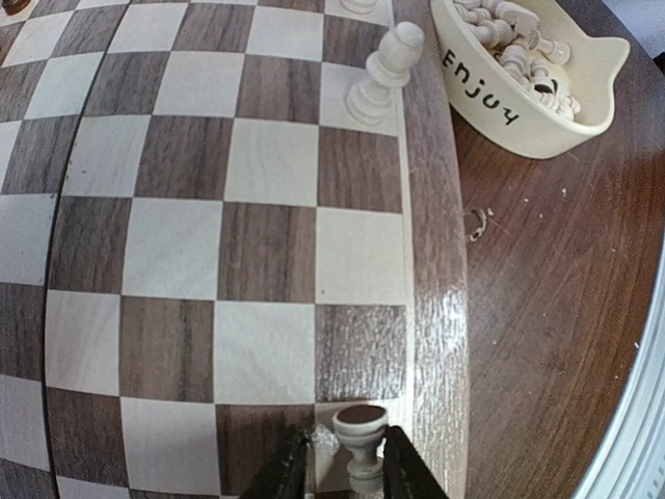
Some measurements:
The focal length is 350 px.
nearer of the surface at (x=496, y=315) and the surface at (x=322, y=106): surface at (x=322, y=106)
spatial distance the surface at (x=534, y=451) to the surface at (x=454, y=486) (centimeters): 7.0
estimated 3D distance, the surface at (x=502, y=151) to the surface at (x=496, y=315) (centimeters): 8.7
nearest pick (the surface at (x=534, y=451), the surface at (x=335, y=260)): surface at (x=335, y=260)
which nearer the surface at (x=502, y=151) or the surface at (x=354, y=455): surface at (x=354, y=455)
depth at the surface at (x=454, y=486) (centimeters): 10.5
